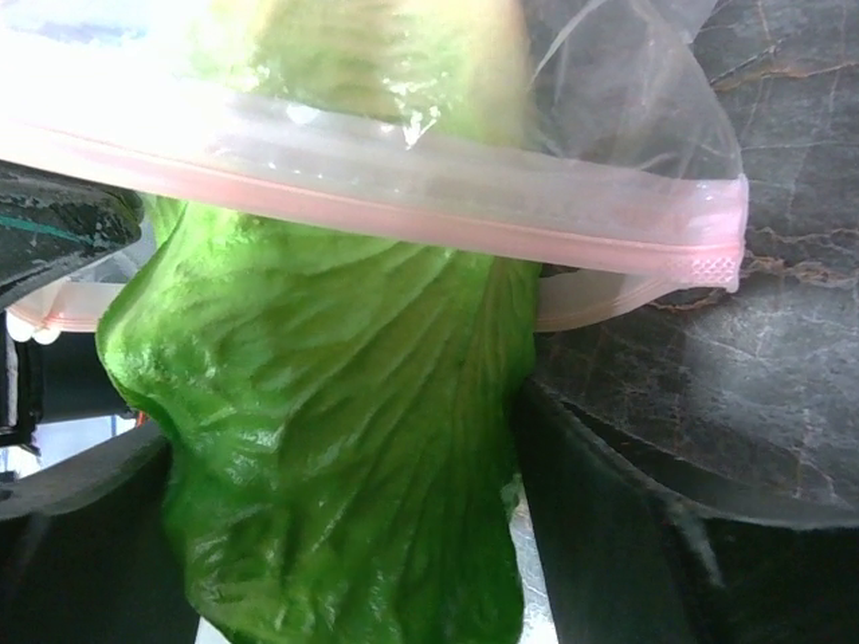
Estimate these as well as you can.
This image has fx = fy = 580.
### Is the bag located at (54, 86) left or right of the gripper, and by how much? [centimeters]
It comes to 4.4 centimeters left.

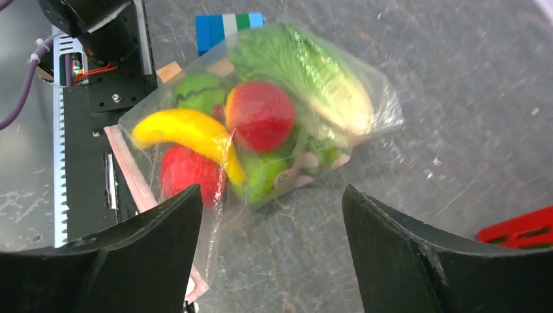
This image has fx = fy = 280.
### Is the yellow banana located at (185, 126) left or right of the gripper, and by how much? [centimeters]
It comes to 8.7 centimeters left.

